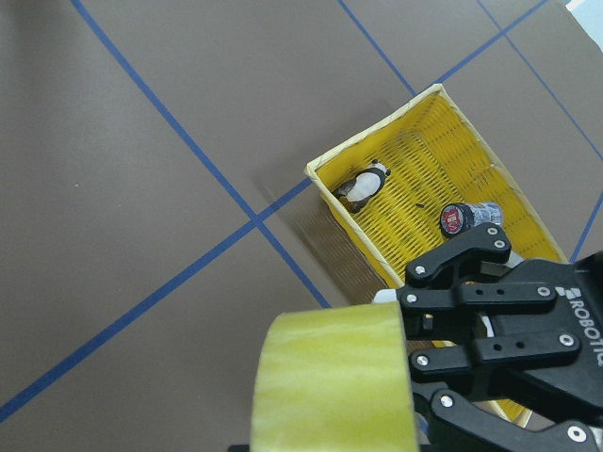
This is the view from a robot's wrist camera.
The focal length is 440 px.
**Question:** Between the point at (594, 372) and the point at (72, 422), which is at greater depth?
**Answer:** point at (72, 422)

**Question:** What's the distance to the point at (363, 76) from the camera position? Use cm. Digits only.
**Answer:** 68.8

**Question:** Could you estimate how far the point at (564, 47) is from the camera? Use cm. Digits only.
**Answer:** 108.8

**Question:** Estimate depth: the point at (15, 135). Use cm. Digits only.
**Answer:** 42.0

